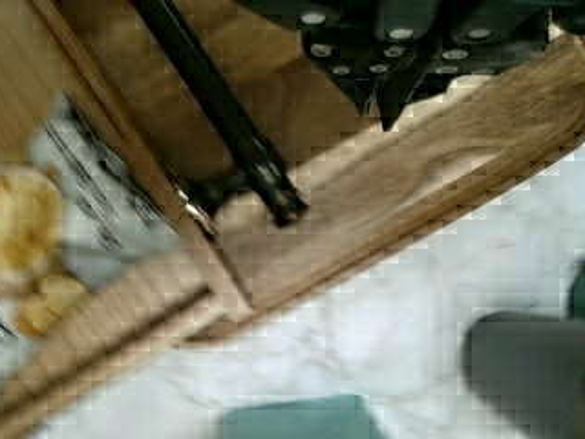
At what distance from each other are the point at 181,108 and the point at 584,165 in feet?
1.008

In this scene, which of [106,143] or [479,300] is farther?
[479,300]

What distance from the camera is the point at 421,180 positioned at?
42.3cm

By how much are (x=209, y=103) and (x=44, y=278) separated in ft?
0.486

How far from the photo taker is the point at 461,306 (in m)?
0.432

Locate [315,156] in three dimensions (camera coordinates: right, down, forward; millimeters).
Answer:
(17, -47, 417)

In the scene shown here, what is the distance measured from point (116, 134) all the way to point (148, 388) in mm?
201

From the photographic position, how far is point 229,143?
346 mm

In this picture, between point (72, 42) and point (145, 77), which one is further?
point (145, 77)

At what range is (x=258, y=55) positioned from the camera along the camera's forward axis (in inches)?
16.37

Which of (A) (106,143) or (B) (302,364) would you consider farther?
(B) (302,364)

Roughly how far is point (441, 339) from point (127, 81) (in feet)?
0.990

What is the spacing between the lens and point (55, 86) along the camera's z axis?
39.0 cm

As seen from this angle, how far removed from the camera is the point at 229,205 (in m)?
0.411

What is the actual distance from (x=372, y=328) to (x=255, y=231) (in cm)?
11.4

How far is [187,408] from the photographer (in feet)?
1.362

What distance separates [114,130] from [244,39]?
0.149m

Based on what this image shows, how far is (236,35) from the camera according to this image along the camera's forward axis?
0.415 metres

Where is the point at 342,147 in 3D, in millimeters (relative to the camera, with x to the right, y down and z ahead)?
(37, -54, 419)

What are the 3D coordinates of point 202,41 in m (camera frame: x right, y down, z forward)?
(-0.067, -0.132, 0.414)

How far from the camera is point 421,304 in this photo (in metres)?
0.430
